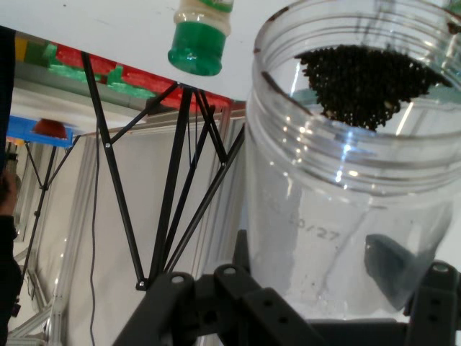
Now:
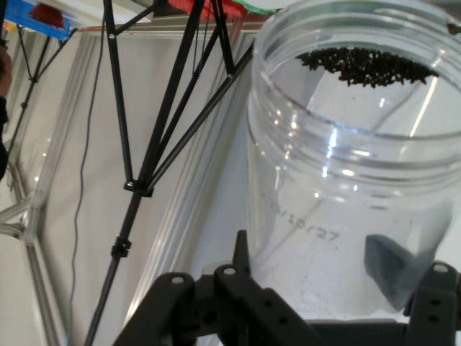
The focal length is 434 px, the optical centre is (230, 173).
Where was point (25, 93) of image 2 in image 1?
[38, 201]
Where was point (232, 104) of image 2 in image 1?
[232, 187]
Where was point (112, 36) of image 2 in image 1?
[107, 145]
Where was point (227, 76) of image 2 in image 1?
[221, 164]
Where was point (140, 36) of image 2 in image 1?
[138, 134]
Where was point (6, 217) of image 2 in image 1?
[30, 328]
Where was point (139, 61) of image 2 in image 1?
[141, 157]
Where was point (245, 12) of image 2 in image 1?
[232, 102]
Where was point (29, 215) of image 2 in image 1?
[52, 322]
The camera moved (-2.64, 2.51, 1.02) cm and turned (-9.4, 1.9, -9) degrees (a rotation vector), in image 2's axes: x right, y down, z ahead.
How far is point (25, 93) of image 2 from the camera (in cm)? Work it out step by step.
In image 1: (38, 201)
Lens distortion: small
Without the rotation = (38, 201) rotated by (9.4, -1.9, 9) degrees = (22, 97)
Shift in y = 97 - 93 = 4 px, too small to triangulate
Depth by eye ≈ 334.2 cm
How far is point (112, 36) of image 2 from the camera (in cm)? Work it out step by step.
In image 1: (107, 145)
Lens distortion: small
Without the rotation = (107, 145) rotated by (9.4, -1.9, 9) degrees = (99, 51)
Shift in y = 51 - 36 = 15 px
Pixels from centre = 51 - 173 = -122 px
Depth = (focal length × move down - pixels from centre × move ahead) / shift = (434 × 2.51 - (-122) × 1.02) / 15 = (1089.34 - (-124.44)) / 15 = 1213.78 / 15 = 80.9 cm
